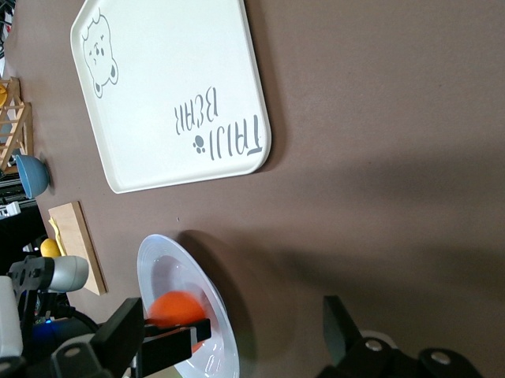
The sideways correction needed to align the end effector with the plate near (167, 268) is 10 centimetres to the left.
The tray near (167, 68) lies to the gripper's left.
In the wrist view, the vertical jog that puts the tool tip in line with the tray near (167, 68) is 17 centimetres up.
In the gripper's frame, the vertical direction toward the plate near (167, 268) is down.
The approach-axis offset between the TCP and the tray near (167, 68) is 19 centimetres.
